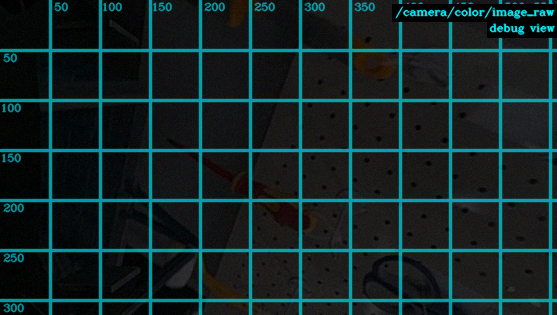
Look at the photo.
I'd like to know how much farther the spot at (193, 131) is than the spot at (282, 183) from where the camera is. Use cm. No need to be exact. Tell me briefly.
My estimate is 8 centimeters.
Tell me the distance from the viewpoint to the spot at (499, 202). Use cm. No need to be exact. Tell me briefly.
It's roughly 29 centimeters from the lens.
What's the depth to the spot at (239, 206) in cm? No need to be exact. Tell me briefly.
47 centimeters from the camera.
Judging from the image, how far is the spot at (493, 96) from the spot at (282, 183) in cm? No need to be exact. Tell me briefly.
About 25 centimeters.
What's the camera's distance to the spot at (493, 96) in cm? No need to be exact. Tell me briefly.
About 19 centimeters.
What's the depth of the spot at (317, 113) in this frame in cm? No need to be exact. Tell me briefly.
I'd estimate 33 centimeters.
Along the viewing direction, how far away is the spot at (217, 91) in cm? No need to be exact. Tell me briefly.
42 centimeters.
